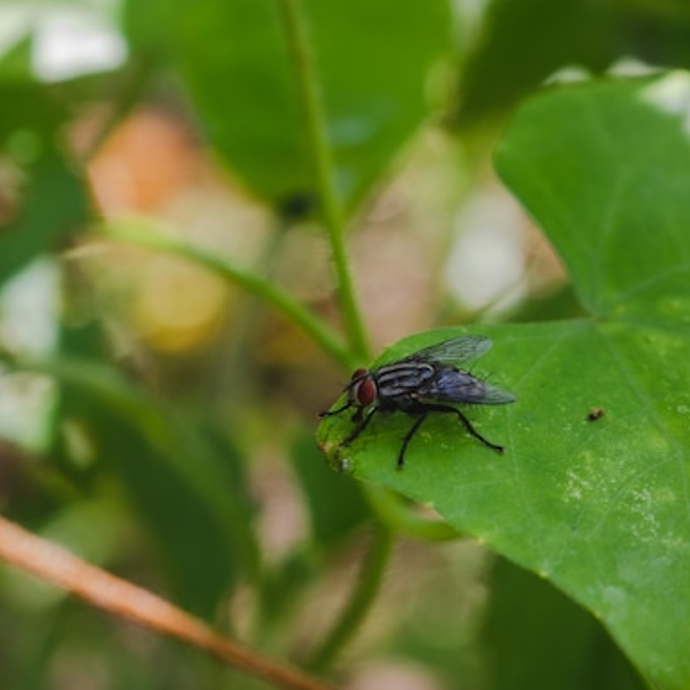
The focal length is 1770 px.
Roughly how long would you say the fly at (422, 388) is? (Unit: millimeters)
12 millimeters
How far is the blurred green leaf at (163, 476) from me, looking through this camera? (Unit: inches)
6.1 inches
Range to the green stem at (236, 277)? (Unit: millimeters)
127 millimeters
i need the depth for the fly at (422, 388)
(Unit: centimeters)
11.1 centimeters
